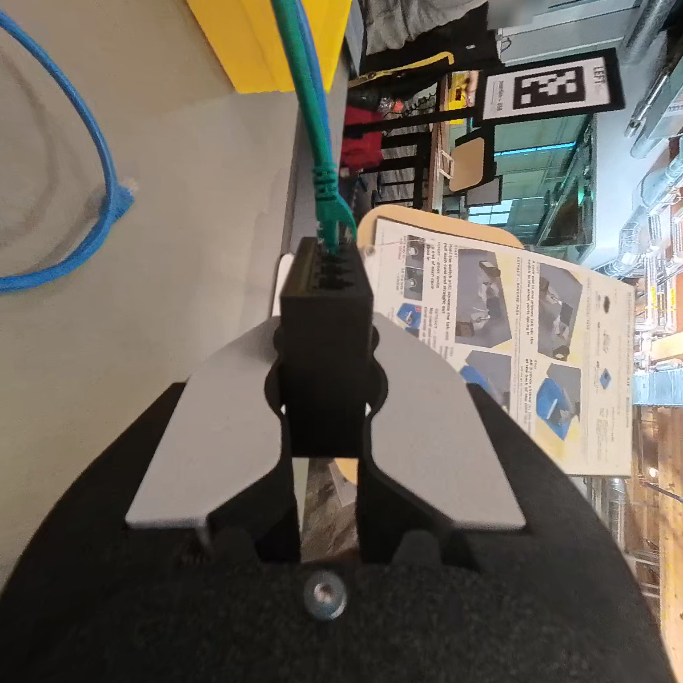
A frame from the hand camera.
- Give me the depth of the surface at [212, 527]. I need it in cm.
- 6.1 centimetres
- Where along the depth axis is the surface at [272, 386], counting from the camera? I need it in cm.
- 9.5 centimetres
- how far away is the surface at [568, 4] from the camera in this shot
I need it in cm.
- 483.2 centimetres
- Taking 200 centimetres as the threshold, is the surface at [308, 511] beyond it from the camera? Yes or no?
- yes
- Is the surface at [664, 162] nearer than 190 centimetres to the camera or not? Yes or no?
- no
